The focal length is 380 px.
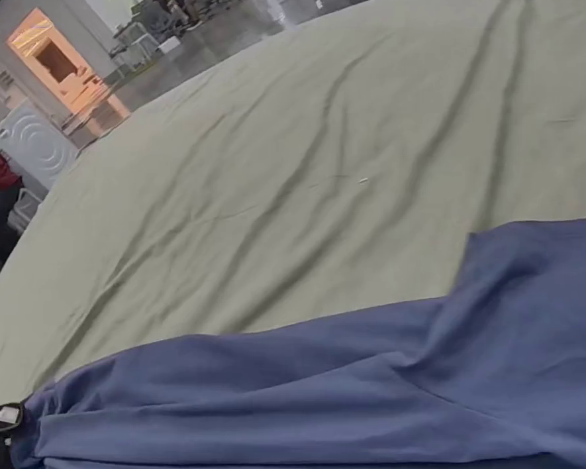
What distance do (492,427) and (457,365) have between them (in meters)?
0.04

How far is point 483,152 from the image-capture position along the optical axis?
1.059ft

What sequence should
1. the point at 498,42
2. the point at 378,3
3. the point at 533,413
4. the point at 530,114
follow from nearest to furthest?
the point at 533,413
the point at 530,114
the point at 498,42
the point at 378,3

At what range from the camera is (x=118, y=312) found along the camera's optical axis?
0.41 m

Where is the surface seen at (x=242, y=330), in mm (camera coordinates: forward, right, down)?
(302, -43, 79)

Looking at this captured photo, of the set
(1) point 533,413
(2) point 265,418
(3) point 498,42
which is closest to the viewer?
(1) point 533,413

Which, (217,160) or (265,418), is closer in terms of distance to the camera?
(265,418)

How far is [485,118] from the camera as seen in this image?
14.02 inches

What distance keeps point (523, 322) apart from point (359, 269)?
13.1 centimetres

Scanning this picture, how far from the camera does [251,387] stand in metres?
0.24

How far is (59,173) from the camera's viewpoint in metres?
2.63

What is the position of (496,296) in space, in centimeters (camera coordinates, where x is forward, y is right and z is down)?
(21.5, 12.9, 3.4)

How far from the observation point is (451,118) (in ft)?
1.24

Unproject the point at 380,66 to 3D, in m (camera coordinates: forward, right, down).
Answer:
(0.541, 0.129, -0.261)

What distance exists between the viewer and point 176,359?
0.28 meters

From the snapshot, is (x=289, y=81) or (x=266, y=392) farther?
(x=289, y=81)

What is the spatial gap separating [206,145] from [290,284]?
1.243 ft

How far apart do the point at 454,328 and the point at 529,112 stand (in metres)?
0.27

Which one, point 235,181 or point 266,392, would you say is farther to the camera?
point 235,181

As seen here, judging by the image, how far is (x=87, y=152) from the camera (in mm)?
1190

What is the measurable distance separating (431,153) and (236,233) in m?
0.21

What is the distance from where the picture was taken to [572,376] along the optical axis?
0.529 ft

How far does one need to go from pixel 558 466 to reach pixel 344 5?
3446mm
